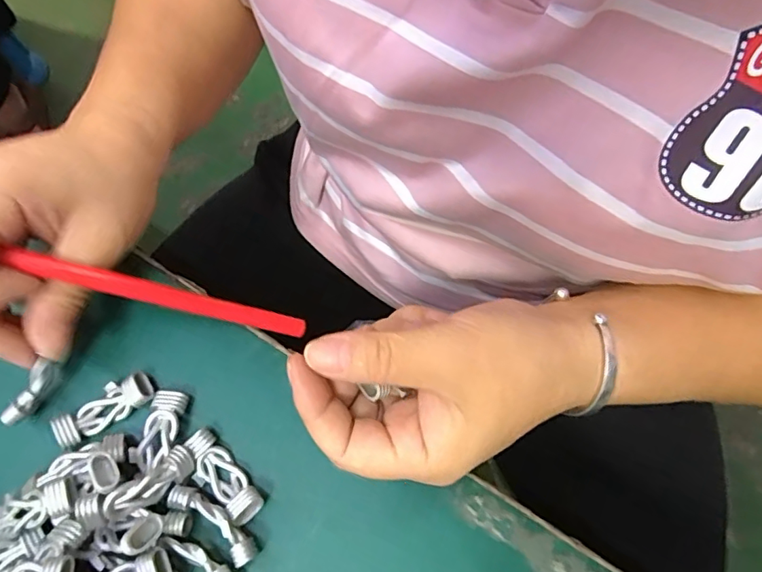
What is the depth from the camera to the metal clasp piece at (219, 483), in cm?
22.8
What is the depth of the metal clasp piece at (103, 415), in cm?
23.9
